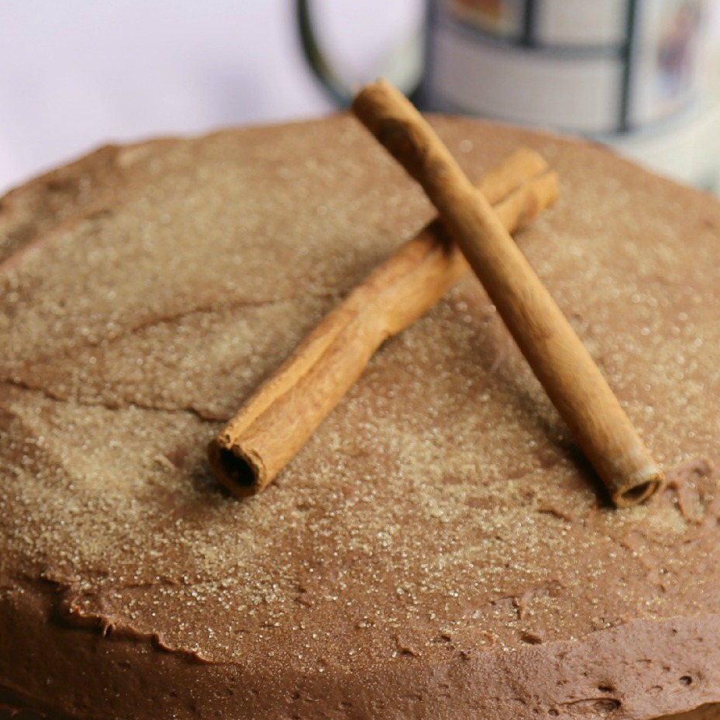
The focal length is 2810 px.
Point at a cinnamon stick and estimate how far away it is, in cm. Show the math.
Location: (516, 298)
Opposite edges: (374, 85), (647, 497)
Size in the image = sqrt((647 - 374)^2 + (497 - 85)^2) = 494 px
True size: about 9.9 cm
Depth = focal length * true size / size in the image = 2810 * 9.9 / 494 = 56.3 cm
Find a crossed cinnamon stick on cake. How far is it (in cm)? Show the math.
Location: (419, 291)
Opposite edges: (209, 448), (539, 279)
Size in the image = sqrt((539 - 209)^2 + (448 - 279)^2) = 371 px
True size: about 7.4 cm
Depth = focal length * true size / size in the image = 2810 * 7.4 / 371 = 56.0 cm
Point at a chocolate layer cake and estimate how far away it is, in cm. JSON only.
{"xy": [380, 583], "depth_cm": 53.8}
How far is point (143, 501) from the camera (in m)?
0.552
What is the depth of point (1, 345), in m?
0.591
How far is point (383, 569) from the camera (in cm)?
53.9
